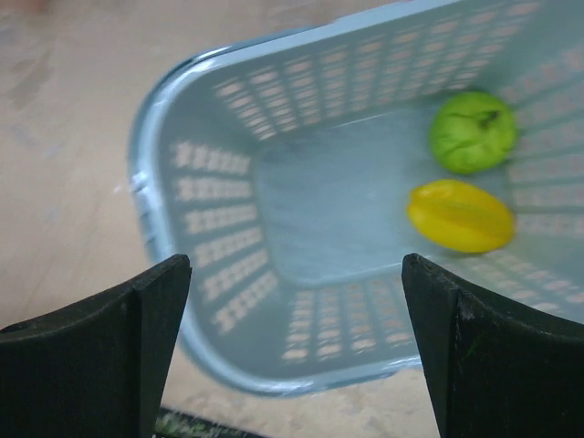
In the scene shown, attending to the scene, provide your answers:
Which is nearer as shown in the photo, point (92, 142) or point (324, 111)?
point (324, 111)

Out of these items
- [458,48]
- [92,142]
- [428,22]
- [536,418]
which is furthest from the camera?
[92,142]

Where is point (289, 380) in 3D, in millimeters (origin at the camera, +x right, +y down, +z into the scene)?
(-5, 89, 202)

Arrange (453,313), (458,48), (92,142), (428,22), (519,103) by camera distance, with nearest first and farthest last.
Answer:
(453,313) → (428,22) → (458,48) → (519,103) → (92,142)

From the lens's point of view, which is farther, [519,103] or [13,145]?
[13,145]

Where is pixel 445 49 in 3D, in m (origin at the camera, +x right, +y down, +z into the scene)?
(0.101, -0.119, 0.242)

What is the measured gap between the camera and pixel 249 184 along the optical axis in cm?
35.3

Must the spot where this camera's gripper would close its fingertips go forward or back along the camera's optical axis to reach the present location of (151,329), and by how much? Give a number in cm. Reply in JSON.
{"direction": "back", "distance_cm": 3.9}

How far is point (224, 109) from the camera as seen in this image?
24.2cm

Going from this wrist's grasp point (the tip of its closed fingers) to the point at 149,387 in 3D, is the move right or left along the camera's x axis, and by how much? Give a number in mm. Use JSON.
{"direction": "left", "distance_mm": 45}

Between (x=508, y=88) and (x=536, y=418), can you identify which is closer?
(x=536, y=418)

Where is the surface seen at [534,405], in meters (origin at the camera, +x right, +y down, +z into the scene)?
(0.045, 0.035, 0.068)

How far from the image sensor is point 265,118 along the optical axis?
0.952ft

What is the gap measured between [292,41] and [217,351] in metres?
0.178

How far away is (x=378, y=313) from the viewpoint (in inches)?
10.40

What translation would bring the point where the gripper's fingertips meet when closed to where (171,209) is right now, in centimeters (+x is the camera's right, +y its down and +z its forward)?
(-7.2, -2.4, 5.7)

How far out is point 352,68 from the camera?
0.791 ft

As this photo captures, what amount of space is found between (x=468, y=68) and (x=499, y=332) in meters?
0.272

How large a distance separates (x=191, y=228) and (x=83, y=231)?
23.8 cm

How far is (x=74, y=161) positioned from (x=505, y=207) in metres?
0.437

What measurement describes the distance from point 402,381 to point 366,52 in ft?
1.036

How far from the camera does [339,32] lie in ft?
0.633

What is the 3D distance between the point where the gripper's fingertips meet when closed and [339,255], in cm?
22.2

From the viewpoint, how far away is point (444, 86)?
1.042ft

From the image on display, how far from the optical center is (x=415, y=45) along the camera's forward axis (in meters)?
0.226

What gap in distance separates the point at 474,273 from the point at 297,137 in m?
0.208

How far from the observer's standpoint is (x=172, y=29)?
36.8cm
